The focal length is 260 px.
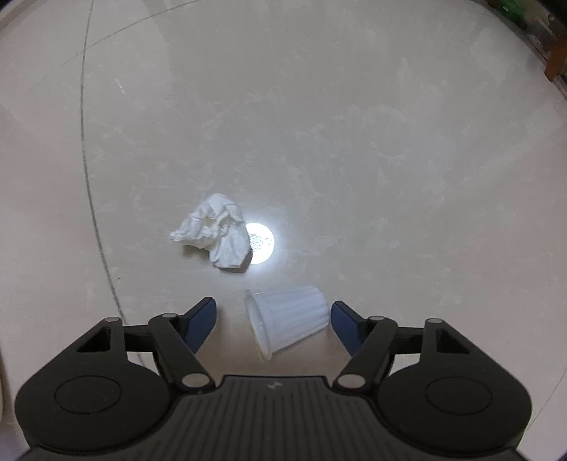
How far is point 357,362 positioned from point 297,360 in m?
0.11

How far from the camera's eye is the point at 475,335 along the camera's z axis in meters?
0.17

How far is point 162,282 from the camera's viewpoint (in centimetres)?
17.8

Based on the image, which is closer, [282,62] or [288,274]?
[288,274]

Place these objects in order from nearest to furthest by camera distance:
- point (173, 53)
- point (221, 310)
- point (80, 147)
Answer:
1. point (221, 310)
2. point (80, 147)
3. point (173, 53)

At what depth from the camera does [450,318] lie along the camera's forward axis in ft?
0.57

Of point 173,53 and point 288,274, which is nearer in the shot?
point 288,274

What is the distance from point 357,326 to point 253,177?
0.13 m

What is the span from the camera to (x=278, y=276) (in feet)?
0.58

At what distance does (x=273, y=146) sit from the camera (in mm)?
200

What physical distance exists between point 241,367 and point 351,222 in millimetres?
130

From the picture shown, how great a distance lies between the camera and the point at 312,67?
22.2 centimetres

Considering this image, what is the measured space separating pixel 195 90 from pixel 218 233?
0.15 m

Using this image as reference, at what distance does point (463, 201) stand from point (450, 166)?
0.04 meters

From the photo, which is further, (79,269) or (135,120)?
(135,120)

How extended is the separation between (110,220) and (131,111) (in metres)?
0.11

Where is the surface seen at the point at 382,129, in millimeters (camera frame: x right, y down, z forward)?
(98, -106, 208)

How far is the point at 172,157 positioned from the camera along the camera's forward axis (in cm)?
19.7

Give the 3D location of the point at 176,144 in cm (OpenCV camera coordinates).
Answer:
(-8.2, -8.6, 20.0)

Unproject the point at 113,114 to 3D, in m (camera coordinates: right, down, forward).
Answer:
(-0.164, -0.135, 0.208)

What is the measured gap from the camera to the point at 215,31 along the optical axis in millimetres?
236

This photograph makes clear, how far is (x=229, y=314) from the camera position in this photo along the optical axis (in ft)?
0.57

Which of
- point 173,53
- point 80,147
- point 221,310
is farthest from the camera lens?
point 173,53
